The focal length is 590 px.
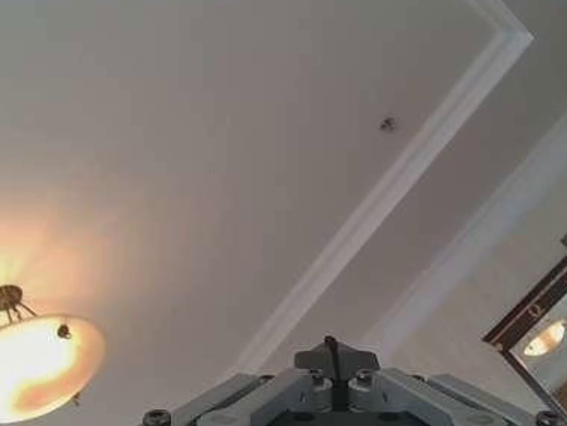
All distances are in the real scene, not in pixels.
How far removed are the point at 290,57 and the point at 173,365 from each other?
189.9cm

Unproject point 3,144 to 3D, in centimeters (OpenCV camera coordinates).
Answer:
(-87.2, -21.2, 186.1)

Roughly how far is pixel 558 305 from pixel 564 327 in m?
0.14

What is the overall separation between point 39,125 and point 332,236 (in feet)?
5.87

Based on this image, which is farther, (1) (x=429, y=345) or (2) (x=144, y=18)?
(1) (x=429, y=345)

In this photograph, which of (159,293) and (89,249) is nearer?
(89,249)

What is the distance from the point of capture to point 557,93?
10.863 ft

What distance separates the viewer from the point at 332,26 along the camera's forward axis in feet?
7.44

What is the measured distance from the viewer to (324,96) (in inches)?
98.66

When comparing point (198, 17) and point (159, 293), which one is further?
point (159, 293)

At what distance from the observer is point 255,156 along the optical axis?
252.2 cm

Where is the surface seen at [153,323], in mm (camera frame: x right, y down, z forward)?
(-643, 550, 2930)

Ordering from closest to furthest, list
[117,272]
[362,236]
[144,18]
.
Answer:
1. [144,18]
2. [117,272]
3. [362,236]

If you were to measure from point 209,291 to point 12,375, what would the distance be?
117.6 centimetres

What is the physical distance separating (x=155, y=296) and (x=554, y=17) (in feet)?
7.68

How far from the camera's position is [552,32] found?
2886 mm

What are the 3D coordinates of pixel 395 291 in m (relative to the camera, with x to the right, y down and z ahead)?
(0.759, 0.536, 3.952)

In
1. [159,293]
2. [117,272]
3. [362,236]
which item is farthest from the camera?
[362,236]

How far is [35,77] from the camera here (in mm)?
1771

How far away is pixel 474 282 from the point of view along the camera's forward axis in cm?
385.4

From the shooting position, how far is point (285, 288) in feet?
11.10

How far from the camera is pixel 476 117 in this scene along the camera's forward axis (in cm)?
303.4

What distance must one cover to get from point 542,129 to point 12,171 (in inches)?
115.29
